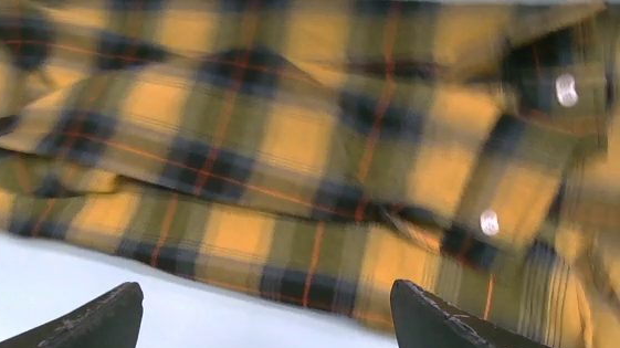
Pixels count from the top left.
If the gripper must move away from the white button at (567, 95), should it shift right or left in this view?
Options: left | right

left

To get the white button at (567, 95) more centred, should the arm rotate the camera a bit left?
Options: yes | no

no

